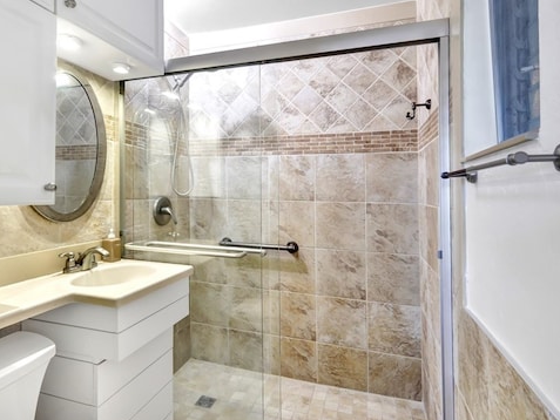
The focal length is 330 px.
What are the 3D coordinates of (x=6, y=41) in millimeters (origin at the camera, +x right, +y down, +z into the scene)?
(-852, -524, 898)

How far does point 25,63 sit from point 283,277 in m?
1.87

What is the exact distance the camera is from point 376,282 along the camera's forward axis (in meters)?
2.20

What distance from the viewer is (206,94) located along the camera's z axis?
1.63 m

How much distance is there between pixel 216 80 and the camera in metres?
1.63

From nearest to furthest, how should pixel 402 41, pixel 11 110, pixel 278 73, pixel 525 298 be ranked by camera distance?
pixel 525 298 < pixel 11 110 < pixel 402 41 < pixel 278 73

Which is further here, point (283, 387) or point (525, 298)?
point (283, 387)

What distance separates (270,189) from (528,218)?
1.65m

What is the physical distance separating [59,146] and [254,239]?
1038mm

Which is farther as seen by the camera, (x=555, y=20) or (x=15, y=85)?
(x=15, y=85)

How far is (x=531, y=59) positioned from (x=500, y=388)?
808 millimetres

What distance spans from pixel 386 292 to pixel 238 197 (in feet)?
3.89

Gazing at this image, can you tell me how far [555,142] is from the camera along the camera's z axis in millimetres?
655

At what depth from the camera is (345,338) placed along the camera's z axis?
7.42 ft

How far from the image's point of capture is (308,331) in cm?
231

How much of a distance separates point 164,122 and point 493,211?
4.81 feet

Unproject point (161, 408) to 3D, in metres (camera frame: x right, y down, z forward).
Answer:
(-0.57, 0.95, 1.55)

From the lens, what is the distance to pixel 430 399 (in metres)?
1.92

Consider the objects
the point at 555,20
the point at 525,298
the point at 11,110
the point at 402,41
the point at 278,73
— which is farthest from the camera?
the point at 278,73

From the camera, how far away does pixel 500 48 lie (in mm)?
950

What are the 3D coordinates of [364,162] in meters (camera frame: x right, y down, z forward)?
(0.53, -0.31, 2.17)

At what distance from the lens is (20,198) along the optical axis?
0.97 meters

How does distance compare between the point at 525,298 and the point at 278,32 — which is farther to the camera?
the point at 278,32
